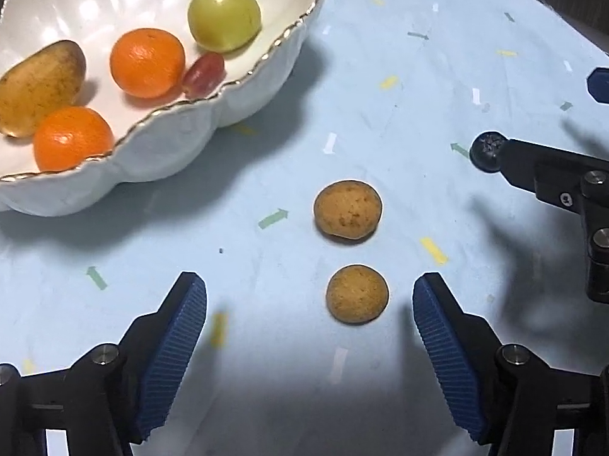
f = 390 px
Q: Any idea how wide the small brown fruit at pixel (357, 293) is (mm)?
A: 24 mm
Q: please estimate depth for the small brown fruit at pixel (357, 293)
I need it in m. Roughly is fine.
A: 0.13 m
